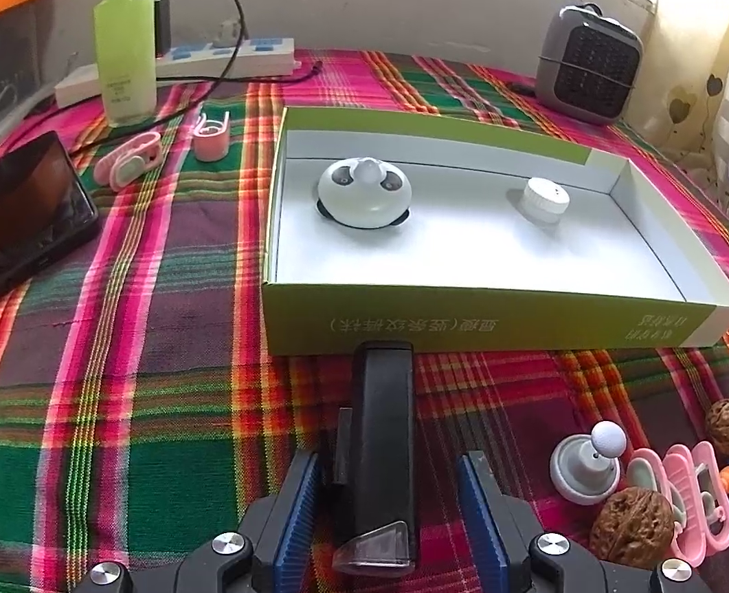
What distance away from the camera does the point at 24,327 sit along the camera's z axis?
0.145 metres

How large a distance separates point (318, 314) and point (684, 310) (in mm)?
161

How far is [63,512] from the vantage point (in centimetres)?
9.9

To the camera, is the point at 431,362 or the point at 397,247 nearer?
the point at 431,362

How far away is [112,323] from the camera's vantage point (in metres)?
0.151

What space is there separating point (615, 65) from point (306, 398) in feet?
1.564

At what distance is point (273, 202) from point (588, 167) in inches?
8.90

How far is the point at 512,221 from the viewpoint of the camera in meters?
0.228

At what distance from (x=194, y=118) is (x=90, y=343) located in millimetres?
211

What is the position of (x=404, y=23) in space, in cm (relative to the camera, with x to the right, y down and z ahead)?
(5.0, -39.9, 52.1)

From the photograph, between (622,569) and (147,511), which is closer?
(622,569)

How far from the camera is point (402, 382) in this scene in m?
0.121

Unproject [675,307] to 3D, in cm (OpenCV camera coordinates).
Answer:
(13.7, 0.0, 15.0)

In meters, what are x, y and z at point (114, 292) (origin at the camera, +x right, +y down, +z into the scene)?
(-0.109, -0.005, 0.162)

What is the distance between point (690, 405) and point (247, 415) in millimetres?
198

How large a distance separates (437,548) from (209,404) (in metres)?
0.087

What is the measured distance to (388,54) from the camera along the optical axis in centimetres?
47.8

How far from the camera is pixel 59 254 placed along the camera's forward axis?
174mm

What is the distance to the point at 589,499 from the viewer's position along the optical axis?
0.111 meters

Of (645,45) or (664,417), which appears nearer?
(664,417)

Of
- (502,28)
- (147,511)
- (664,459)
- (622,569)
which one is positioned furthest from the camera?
(502,28)

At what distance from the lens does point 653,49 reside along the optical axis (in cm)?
53.8

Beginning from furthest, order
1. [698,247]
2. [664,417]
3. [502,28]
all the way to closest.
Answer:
1. [502,28]
2. [698,247]
3. [664,417]
